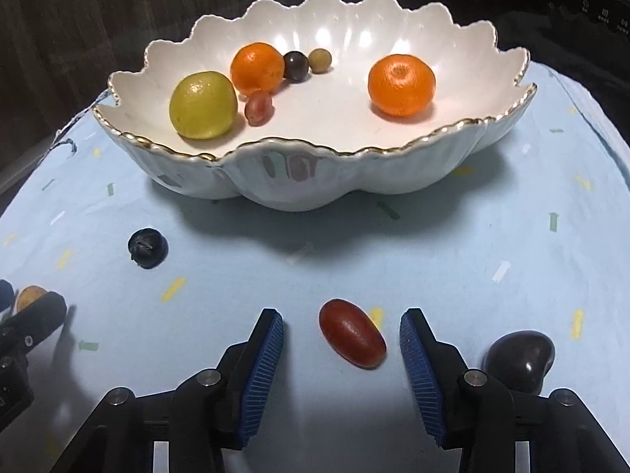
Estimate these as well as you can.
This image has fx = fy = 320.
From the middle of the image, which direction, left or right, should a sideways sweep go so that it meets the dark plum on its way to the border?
right
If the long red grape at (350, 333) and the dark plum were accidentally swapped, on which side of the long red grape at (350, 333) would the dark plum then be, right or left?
left
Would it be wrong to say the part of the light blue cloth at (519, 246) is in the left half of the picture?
yes
